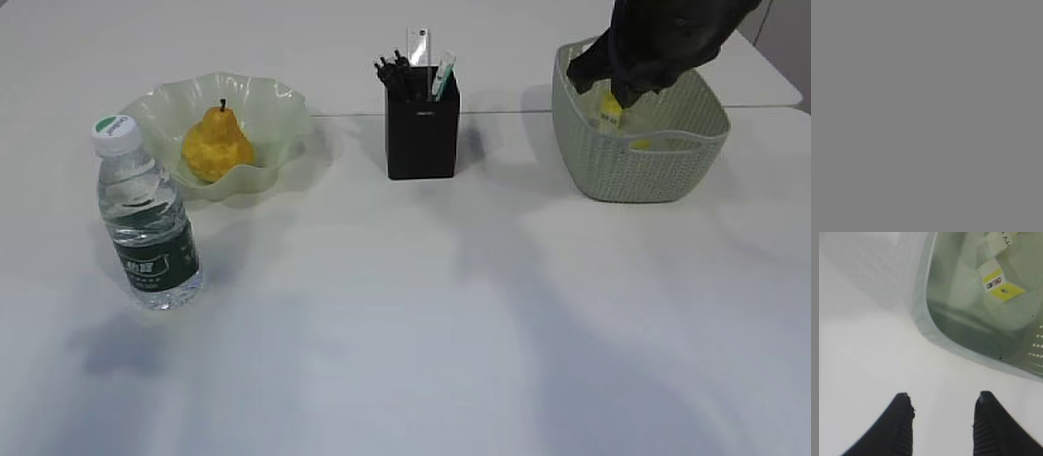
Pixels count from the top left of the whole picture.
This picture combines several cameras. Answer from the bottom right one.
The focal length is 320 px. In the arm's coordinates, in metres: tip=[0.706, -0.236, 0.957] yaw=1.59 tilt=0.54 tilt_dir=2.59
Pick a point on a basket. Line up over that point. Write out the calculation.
Basket: pixel (1042, 287)
Going straight down, the gripper lands at: (879, 367)
Offset right in the picture ≈ 0.160 m
Offset up in the picture ≈ 0.075 m
Picture right, in the arm's axes = (cos(yaw), sin(yaw)) = (cos(1.59), sin(1.59)) = (-0.019, 1.000)
Picture up, in the arm's axes = (-sin(yaw), cos(yaw)) = (-1.000, -0.019)
Move = offset right * picture right + offset up * picture up = 0.160 * (-0.019, 1.000) + 0.075 * (-1.000, -0.019) = (-0.078, 0.159) m
Goal = tip + move = (0.706, -0.236) + (-0.078, 0.159) = (0.628, -0.077) m
Distance to move = sqrt((-0.078)^2 + 0.159^2) = 0.177 m
Lined up already (within 0.02 m)? 0.177 >= 0.02, so no
